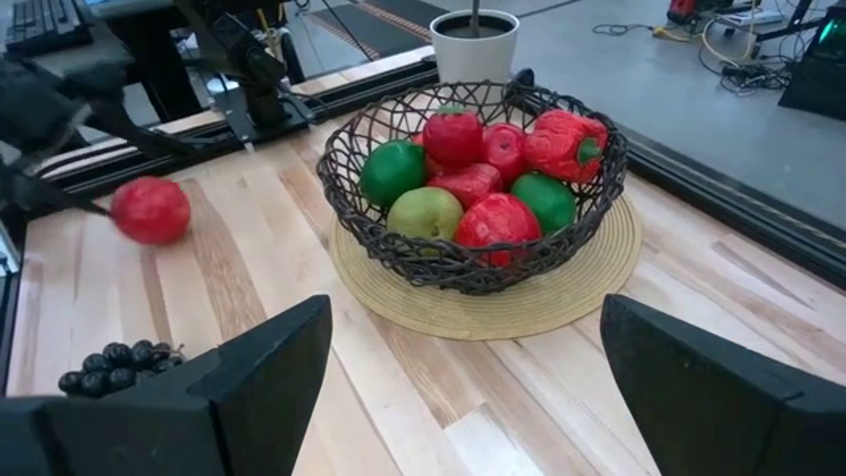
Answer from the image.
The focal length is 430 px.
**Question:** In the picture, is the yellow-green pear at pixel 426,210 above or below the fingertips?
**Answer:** The yellow-green pear at pixel 426,210 appears above the fingertips in the picture.

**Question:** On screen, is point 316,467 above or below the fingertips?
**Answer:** In the picture, point 316,467 is below the fingertips.

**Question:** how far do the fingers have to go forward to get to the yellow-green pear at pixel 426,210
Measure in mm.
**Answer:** About 311 millimetres along the axis.

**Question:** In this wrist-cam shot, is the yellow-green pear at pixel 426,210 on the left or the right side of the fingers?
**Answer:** It's left for the yellow-green pear at pixel 426,210.

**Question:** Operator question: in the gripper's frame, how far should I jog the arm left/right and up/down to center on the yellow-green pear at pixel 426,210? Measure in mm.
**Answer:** Shift 14 millimetres to the left and 67 millimetres down.

